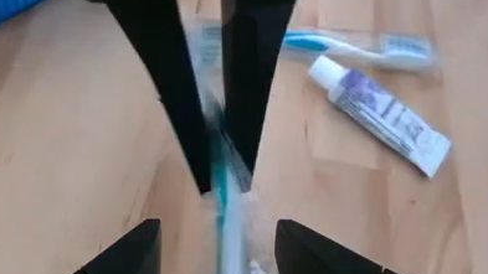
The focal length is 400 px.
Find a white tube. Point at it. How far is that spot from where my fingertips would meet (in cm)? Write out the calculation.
Where the fingertips would meet: at (221, 241), depth ≈ 11.0 cm
White tube: at (359, 97), depth ≈ 25.3 cm
Ahead = object depth − fingertip depth = 25.3 − 11.0 = 14.3 cm
Right of the fingertips ≈ 10.0 cm
Down from the fingertips ≈ -6.6 cm
Straight-line distance = √(ahead² + right² + down²) = √(14.3² + 10.0² + (-6.6)²) = 18.7 cm
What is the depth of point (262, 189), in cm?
23.9
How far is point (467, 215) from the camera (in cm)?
24.1
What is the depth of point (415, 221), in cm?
23.6
